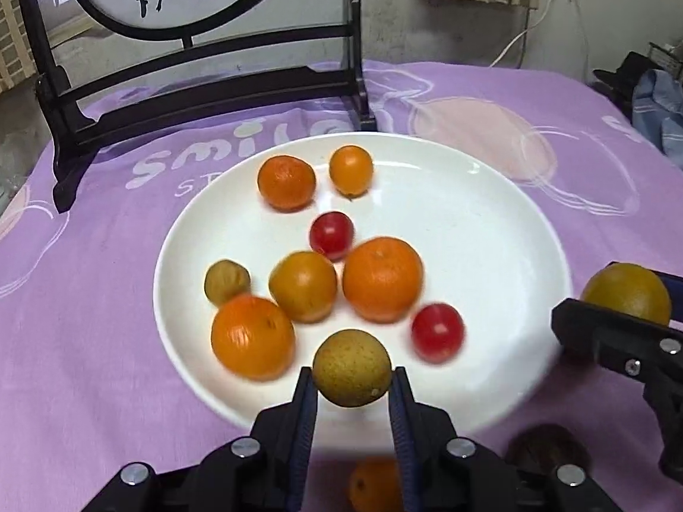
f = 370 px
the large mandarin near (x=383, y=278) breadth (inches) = 1.7
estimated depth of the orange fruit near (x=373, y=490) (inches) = 5.1
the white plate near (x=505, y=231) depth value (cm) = 24.6
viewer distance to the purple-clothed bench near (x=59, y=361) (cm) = 18.9
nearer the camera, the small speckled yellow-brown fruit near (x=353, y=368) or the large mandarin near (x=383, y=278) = small speckled yellow-brown fruit
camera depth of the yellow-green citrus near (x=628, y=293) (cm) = 10.0
